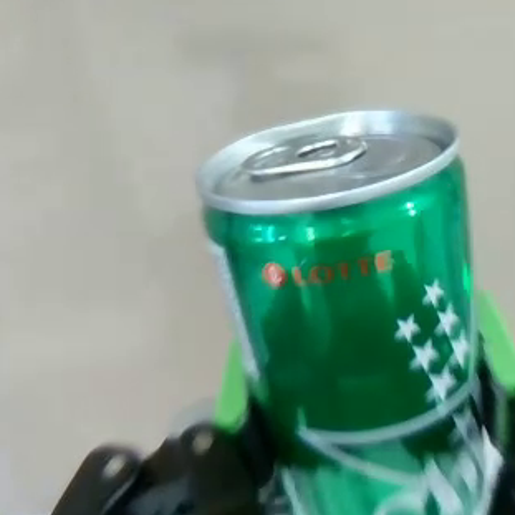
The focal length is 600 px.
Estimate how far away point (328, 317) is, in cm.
9.8
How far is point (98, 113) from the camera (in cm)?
30.0
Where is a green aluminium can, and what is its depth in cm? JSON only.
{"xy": [336, 214], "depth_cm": 9.4}
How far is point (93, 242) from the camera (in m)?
0.311
